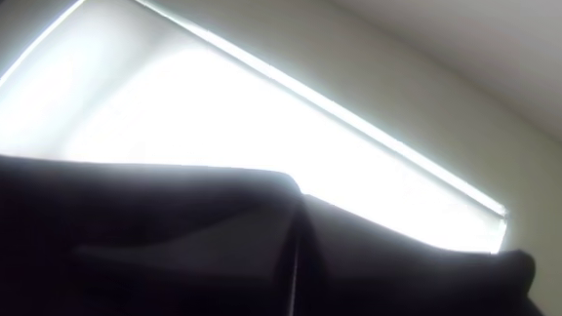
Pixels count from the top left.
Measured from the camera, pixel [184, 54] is one hundred seven centimetres away.
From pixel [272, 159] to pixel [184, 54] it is forty-eight centimetres.
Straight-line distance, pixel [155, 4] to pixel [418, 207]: one hundred eighteen centimetres.
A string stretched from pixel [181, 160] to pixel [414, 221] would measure sixty-nine centimetres.
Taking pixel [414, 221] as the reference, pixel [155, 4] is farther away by twenty-three centimetres.
